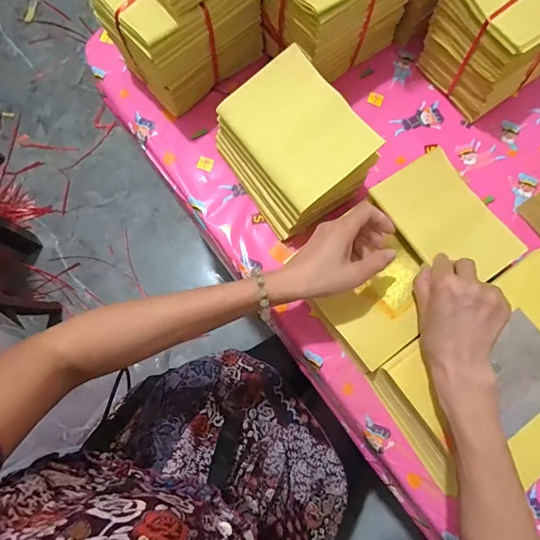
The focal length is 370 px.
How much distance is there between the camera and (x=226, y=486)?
0.44m

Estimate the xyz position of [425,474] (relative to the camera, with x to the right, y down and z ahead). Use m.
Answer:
(0.174, 0.228, 0.414)

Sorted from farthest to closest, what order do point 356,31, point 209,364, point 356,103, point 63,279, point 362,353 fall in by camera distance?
1. point 63,279
2. point 209,364
3. point 356,103
4. point 356,31
5. point 362,353

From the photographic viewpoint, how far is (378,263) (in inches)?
14.56

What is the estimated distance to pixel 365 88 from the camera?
0.53 metres

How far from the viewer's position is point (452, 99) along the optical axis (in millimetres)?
524

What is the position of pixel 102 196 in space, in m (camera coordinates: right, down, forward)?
(-0.580, -0.256, 1.288)

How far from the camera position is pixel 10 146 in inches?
52.29

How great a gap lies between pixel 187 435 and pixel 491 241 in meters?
0.44

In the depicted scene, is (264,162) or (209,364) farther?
(209,364)

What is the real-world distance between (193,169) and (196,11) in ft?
0.59

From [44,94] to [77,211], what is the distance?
0.47m

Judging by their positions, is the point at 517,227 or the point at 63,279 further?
the point at 63,279

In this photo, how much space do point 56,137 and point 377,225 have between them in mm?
1314

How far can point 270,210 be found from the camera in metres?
0.46

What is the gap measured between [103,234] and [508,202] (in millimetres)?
1150

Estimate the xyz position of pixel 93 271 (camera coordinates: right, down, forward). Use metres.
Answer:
(-0.580, 0.004, 1.224)

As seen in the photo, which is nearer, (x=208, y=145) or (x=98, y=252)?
(x=208, y=145)

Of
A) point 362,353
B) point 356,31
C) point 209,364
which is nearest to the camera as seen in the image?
point 362,353

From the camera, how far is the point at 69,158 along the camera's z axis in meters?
1.28

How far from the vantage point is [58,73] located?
1356mm

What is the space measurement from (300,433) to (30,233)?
1088 mm

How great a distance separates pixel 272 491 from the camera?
480 millimetres
